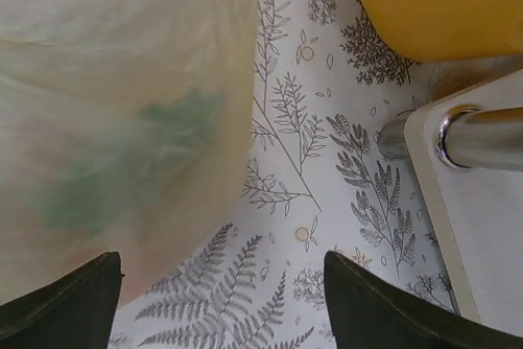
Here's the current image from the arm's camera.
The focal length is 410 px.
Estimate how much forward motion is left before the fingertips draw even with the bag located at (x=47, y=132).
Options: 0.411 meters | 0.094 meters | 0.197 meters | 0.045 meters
0.094 meters
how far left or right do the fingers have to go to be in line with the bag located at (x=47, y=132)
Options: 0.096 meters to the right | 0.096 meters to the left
0.096 meters to the left
